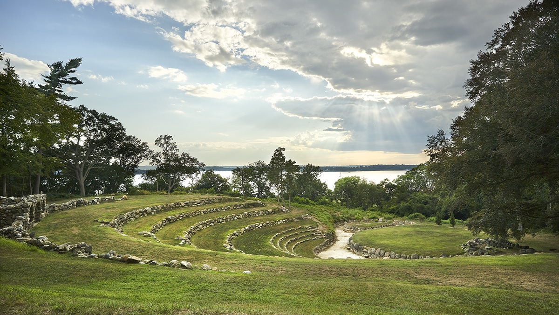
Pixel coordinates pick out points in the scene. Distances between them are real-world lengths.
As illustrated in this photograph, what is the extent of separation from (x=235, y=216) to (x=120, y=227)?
12957mm

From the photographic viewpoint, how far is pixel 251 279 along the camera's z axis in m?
8.70

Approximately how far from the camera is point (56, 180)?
40969mm

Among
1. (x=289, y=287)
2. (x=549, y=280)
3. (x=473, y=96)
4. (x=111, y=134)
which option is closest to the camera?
(x=289, y=287)

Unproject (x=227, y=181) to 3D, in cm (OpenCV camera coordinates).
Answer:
(-1077, 488, 5522)

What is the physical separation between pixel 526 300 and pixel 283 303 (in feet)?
22.6

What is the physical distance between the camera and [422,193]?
53.2m

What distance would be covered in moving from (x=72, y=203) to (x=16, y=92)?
10.1 metres

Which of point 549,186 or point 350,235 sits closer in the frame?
point 549,186

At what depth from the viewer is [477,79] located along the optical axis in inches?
543

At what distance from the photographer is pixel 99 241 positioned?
1339cm

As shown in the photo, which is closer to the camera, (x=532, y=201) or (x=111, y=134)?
(x=532, y=201)

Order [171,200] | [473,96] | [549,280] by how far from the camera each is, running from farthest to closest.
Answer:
[171,200] > [473,96] > [549,280]

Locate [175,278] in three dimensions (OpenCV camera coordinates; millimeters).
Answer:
(-3288, 3824, 8484)

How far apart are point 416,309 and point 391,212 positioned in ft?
165

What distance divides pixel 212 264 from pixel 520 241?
2152 centimetres

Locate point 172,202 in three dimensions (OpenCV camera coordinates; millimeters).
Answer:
(-11346, 4746, 28516)

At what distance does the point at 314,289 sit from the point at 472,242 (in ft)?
58.5

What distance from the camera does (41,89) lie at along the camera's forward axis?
3531cm

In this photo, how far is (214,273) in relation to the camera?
9.48 metres

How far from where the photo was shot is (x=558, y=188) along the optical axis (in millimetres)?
12578

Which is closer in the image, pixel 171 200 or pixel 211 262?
pixel 211 262

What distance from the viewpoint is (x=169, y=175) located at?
4572 centimetres
